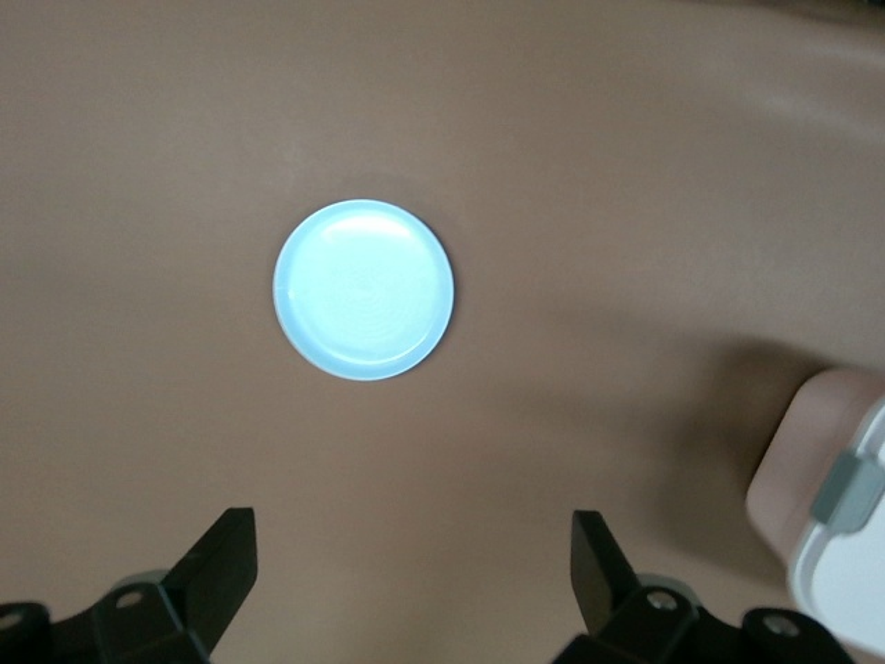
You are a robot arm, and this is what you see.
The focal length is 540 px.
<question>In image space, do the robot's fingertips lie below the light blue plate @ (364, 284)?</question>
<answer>Yes.</answer>
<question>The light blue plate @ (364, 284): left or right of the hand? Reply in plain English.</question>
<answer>Left, as far as I can tell.</answer>
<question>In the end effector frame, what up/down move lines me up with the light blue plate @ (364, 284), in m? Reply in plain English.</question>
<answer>Estimate: 0.083m up.</answer>
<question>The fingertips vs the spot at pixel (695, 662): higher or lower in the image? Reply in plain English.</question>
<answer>In the image, the fingertips appear higher than the spot at pixel (695, 662).</answer>
